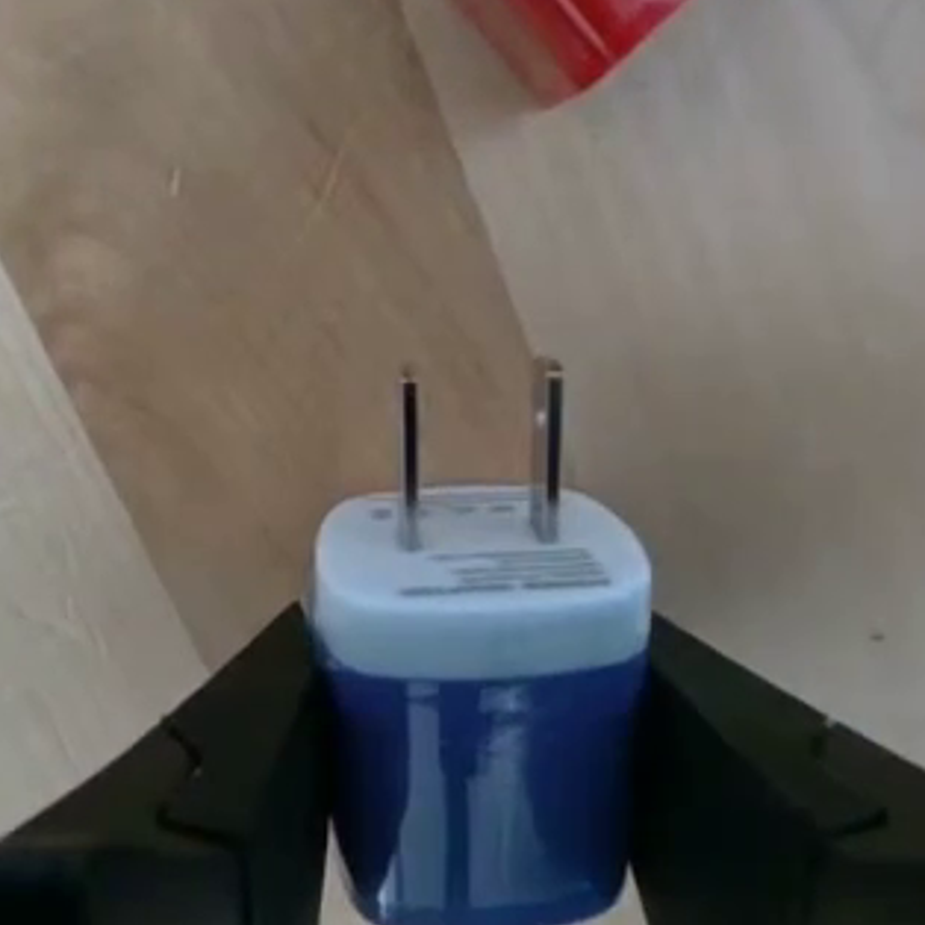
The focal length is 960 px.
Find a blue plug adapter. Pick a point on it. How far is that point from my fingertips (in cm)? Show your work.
Where the fingertips would meet: at (482, 647), depth ≈ 10.9 cm
Blue plug adapter: at (481, 608), depth ≈ 7.7 cm
Ahead = object depth − fingertip depth = 7.7 − 10.9 = -3.2 cm
Right of the fingertips ≈ -0.3 cm
Down from the fingertips ≈ -0.9 cm
Distance = √(ahead² + right² + down²) = √((-3.2)² + (-0.3)² + (-0.9)²) = 3.3 cm
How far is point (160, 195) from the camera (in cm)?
9.2
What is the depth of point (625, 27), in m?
0.085
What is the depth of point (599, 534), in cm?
8.8
